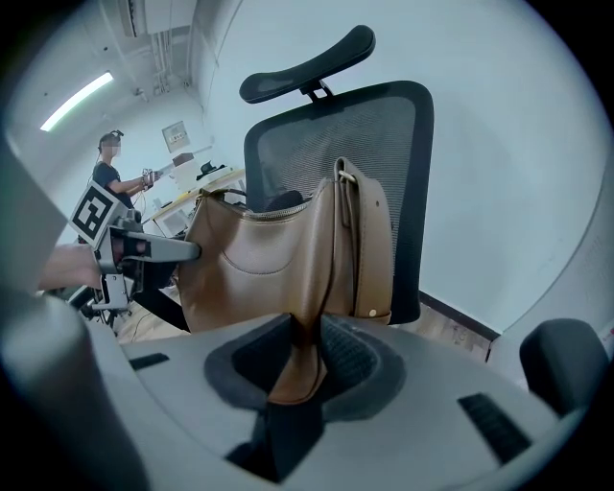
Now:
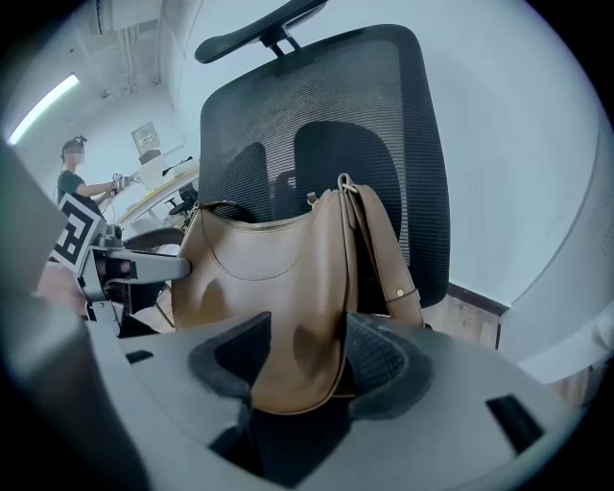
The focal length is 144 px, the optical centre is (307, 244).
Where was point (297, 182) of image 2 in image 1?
hidden
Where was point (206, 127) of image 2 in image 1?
[250, 158]
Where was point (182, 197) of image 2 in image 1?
hidden
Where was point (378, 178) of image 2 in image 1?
hidden
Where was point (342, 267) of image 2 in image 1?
moved
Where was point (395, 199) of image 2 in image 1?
hidden
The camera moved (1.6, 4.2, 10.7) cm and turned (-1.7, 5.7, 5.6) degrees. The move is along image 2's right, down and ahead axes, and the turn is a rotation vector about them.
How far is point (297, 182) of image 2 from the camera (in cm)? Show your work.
Same point in image 1: hidden, so can't triangulate
Depth ≈ 19.4 cm
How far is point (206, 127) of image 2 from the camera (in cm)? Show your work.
Same point in image 1: (250, 158)
Lens distortion: too large to triangulate
Depth ≈ 26.8 cm
